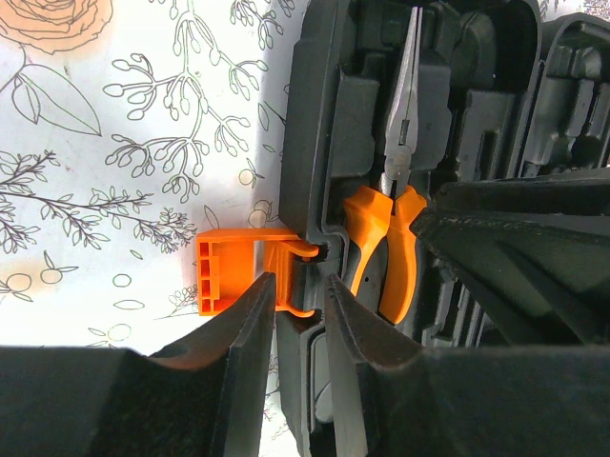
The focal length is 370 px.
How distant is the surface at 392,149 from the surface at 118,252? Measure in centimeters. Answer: Approximately 11.6 cm.
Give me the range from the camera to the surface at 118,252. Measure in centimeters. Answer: Approximately 13.7 cm.
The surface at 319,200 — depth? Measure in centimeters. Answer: Approximately 14.2 cm.
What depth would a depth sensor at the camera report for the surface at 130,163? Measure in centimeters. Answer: Approximately 12.9 cm.
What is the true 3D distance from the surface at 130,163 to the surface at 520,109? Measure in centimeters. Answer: Approximately 20.2 cm.
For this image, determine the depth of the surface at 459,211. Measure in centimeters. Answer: Approximately 14.7 cm.
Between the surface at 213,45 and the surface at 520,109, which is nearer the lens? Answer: The surface at 213,45.
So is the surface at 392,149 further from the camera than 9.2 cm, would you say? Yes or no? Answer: Yes.
